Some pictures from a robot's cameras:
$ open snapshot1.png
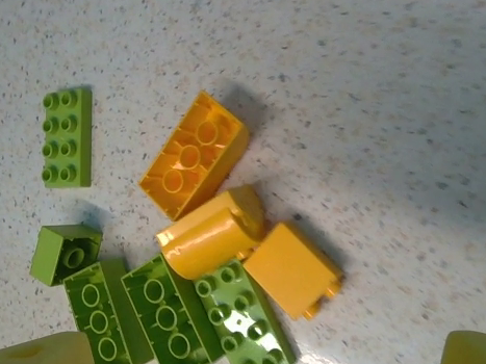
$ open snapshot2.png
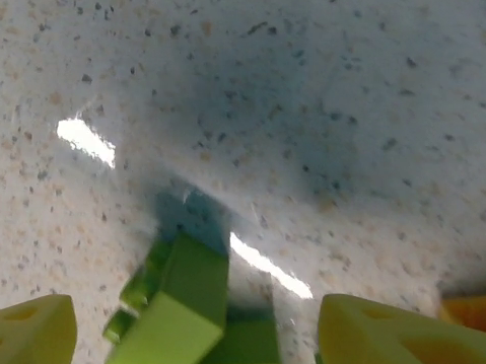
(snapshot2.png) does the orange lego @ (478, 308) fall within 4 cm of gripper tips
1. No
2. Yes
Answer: 1. No
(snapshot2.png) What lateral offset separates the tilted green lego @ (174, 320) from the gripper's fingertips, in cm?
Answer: Left by 0.5 cm.
